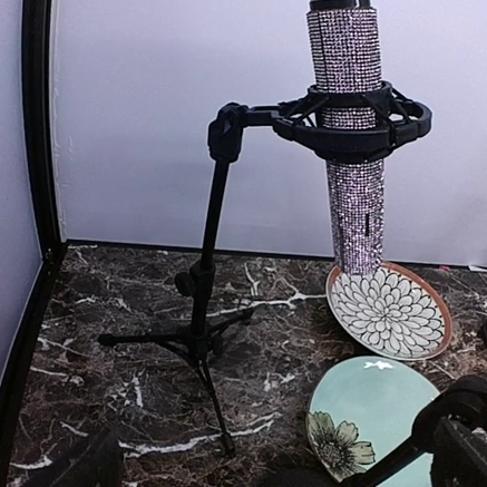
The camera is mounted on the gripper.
Please give the horizontal and the vertical move that line up the jaws with the glittery microphone at (x=342, y=15). I need it in centimetres.
Answer:
Right 3.7 cm, up 13.1 cm.
Please estimate how far the glittery microphone at (x=342, y=15) lies ahead of the gripper tips along its pointing axis. I need it in centimetres.
Answer:
~15.1 cm.
